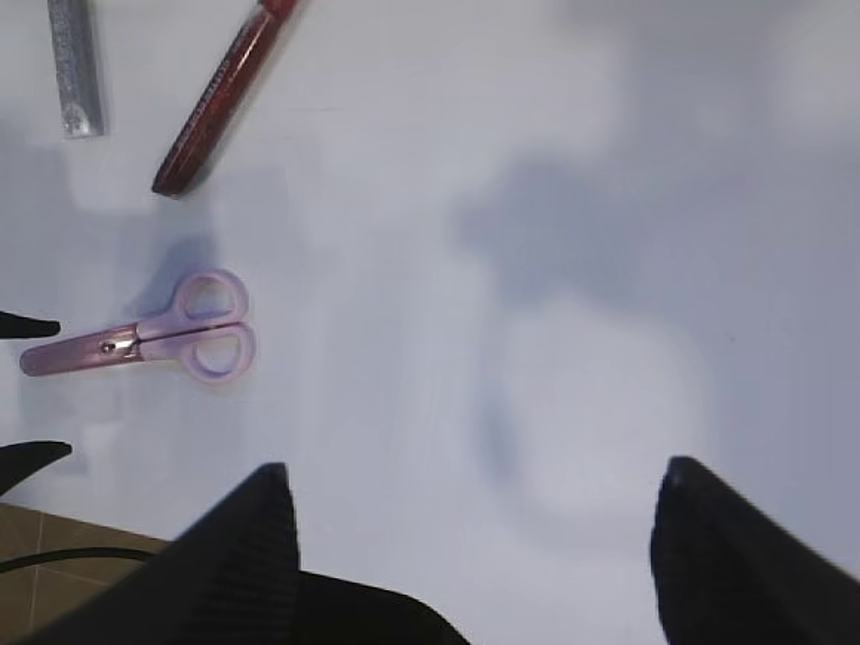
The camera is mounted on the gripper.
Along the approach direction, how far is the grey glitter glue stick seen at (74, 67) past the fingertips (cm)? Roughly is fine. 27
Which way to the pink scissors seen at (141, 338) from the tool tip, left or right? left
Distance of the red glue pen seen at (224, 97) from the gripper fingertips (cm)? Roughly is fine. 27
